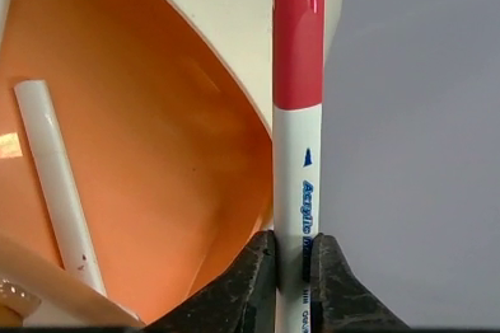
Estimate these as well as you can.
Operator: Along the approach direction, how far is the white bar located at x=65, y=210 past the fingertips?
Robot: About 0.039 m along the axis.
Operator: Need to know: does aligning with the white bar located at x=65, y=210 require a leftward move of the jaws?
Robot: yes
